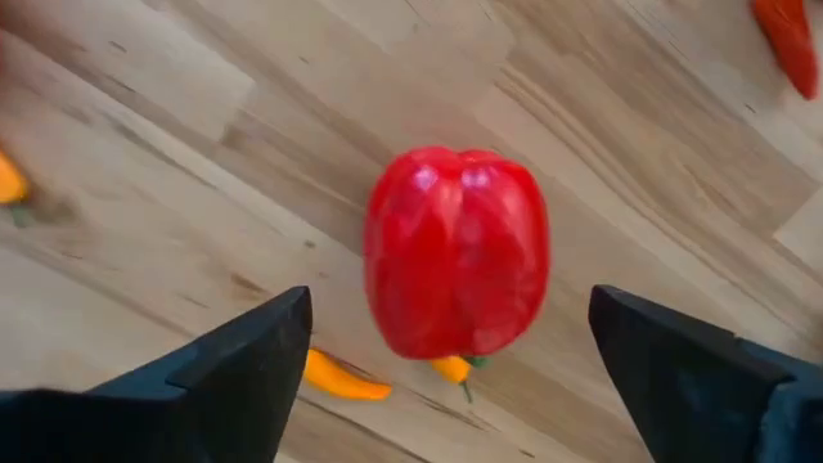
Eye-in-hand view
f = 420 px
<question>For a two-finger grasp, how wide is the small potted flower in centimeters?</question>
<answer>not in view</answer>
<question>Looking at this photo, what's the depth of the red bell pepper in centimeters?</question>
<answer>14.5 cm</answer>
